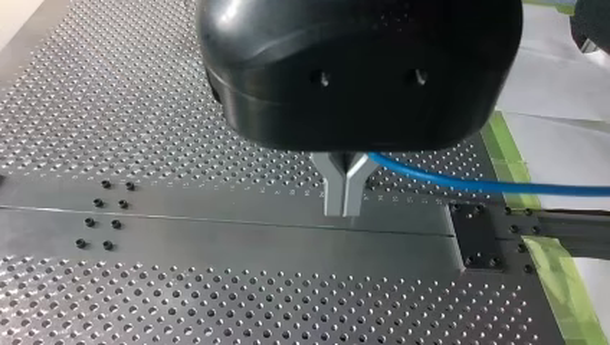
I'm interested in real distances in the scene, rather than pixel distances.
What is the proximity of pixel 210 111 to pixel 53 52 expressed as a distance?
302 mm

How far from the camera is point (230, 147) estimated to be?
0.627m

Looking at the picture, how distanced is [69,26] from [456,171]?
715 millimetres

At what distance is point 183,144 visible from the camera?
0.621 meters

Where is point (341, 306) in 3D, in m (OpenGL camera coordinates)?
(0.035, -0.133, -0.479)

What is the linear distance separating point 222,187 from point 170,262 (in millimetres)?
124

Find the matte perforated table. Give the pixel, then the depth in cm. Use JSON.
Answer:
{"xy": [108, 86], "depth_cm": 68.9}

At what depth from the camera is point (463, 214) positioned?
57.6 centimetres

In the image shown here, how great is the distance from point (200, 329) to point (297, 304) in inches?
4.07

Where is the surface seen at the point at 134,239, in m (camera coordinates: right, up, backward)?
(-0.205, -0.062, -0.511)

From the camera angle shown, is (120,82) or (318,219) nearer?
(318,219)

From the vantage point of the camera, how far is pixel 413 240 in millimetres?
548

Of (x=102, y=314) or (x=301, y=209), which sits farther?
(x=301, y=209)

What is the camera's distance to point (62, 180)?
55.9 cm

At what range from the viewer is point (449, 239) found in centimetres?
55.4

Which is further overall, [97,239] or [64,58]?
[64,58]

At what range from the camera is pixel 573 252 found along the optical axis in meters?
0.564

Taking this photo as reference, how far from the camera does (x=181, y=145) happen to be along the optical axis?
0.619 metres
